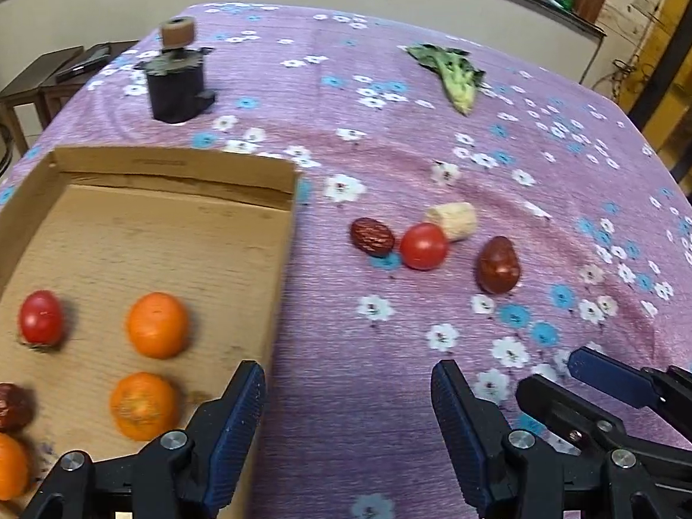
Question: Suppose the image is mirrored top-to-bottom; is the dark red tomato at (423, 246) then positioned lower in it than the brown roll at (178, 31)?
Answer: no

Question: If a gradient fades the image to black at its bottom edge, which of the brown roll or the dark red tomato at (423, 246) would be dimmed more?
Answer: the dark red tomato

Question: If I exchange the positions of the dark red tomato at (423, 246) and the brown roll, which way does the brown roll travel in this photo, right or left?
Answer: right

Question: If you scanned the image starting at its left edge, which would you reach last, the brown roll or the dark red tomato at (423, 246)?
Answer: the dark red tomato

